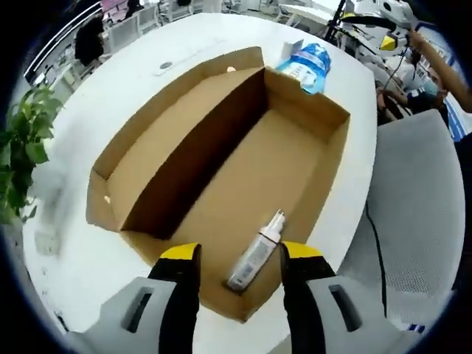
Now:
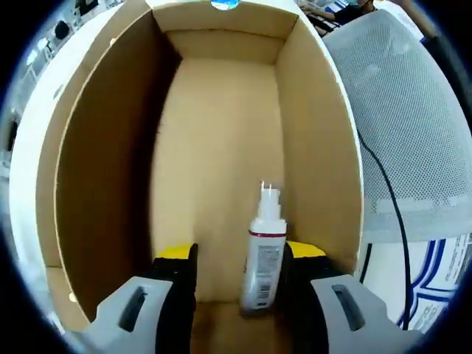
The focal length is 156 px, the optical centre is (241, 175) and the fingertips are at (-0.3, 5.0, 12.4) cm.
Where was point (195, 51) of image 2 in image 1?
[280, 109]
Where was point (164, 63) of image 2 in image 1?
[257, 106]
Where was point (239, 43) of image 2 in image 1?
[308, 119]
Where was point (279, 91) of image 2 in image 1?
[318, 164]
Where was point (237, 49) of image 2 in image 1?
[306, 122]
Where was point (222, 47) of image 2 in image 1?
[297, 116]
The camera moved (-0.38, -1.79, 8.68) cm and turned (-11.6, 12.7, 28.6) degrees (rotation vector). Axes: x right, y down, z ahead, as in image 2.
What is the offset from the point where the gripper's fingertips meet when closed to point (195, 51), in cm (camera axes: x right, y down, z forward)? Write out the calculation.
Same point in image 1: (280, 109)
Lens distortion: too large to triangulate
Depth by eye ~ 14.0 cm
Right of the camera ~ -5.7 cm
Down from the camera ~ -15.2 cm
From the fingertips = (right, down, depth) - fingertips = (-5.7, -15.2, 14.0) - (-0.3, 5.0, 12.4) = (-5.4, -20.2, 1.6) cm
Between the fingers? no
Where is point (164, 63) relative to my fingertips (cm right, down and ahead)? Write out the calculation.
Same point in image 1: (257, 106)
Lens distortion: too large to triangulate
Depth by eye ~ 13.5 cm
Right of the camera ~ -9.4 cm
Down from the camera ~ -13.5 cm
From the fingertips = (right, down, depth) - fingertips = (-9.4, -13.5, 13.5) - (-0.3, 5.0, 12.4) = (-9.1, -18.5, 1.1) cm
Between the fingers? no
